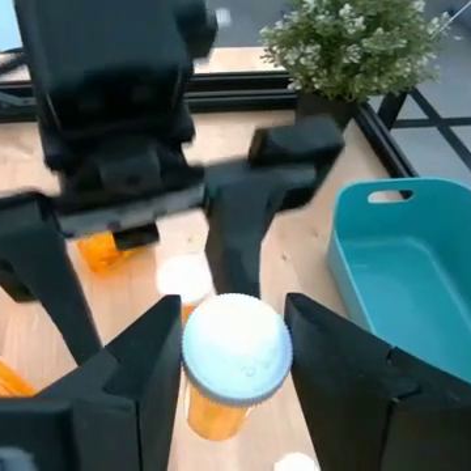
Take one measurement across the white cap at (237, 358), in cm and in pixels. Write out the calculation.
Actual size ≈ 2.5 cm
Edges: (237, 295), (237, 406)
Size in the image = 406 − 295 = 111 px
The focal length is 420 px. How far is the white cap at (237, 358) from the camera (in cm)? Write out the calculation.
Distance from the camera = focal length × actual size / size in the image = 420 × 2.5 / 111 = 9.5 cm
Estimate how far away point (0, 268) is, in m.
0.16
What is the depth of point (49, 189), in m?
0.49
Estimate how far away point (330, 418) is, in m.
0.08
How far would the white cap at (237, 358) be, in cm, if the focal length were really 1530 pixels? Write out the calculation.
Distance from the camera = focal length × actual size / size in the image = 1530 × 2.5 / 111 = 34.5 cm
